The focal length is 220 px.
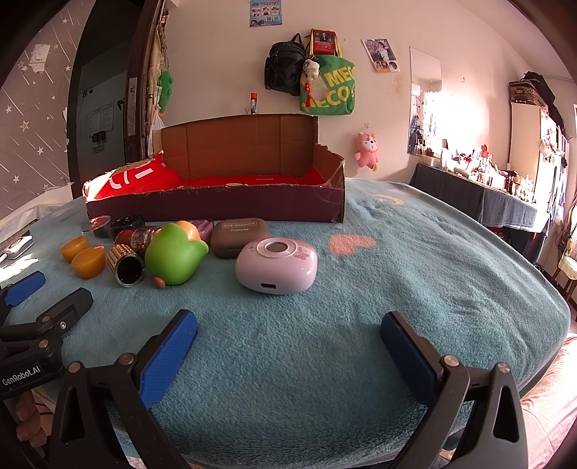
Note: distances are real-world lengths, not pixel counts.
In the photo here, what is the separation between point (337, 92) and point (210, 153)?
3.134 ft

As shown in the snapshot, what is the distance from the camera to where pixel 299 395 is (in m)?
0.07

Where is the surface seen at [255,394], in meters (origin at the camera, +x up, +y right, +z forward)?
(-0.057, -0.013, 0.074)

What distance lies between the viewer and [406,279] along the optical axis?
145 mm

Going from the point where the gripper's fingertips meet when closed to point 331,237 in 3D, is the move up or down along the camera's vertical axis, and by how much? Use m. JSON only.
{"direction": "up", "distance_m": 0.048}

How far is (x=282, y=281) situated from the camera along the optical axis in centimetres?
12.2

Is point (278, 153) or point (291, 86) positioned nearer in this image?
point (278, 153)

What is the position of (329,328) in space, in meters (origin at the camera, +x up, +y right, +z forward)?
(-0.040, 0.021, 0.108)

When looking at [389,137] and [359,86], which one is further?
[389,137]

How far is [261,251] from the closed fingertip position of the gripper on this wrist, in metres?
0.04

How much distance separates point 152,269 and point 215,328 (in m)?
0.06

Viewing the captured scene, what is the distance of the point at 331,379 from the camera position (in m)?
0.08

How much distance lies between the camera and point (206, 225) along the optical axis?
184 mm

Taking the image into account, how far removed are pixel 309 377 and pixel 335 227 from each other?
0.17 m

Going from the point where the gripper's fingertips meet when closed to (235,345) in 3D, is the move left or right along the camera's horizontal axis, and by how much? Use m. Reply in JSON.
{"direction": "left", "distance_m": 0.027}

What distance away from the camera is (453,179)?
0.94 metres

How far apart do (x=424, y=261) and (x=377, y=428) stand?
153 mm

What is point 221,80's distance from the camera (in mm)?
1031

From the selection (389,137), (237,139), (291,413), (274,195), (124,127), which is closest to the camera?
(291,413)

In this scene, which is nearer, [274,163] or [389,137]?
[274,163]

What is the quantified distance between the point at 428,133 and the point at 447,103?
35.2 centimetres

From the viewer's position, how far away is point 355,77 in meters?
1.02

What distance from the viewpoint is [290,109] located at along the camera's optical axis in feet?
3.75

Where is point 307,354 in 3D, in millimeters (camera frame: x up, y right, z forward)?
(-48, 8, 93)

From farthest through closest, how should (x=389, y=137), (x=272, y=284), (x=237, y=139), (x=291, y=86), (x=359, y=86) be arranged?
(x=389, y=137) → (x=359, y=86) → (x=291, y=86) → (x=237, y=139) → (x=272, y=284)

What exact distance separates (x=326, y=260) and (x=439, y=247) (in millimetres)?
130

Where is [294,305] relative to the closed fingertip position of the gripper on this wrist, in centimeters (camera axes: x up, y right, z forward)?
(0.5, 0.2, -0.6)
